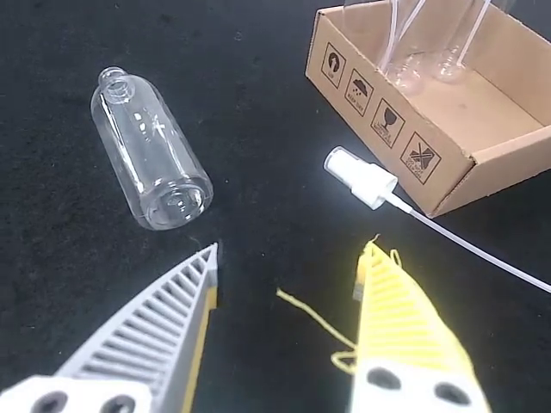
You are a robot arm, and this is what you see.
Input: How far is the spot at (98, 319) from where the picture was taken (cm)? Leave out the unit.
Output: 18.4
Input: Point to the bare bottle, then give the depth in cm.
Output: (150, 163), 20.0 cm
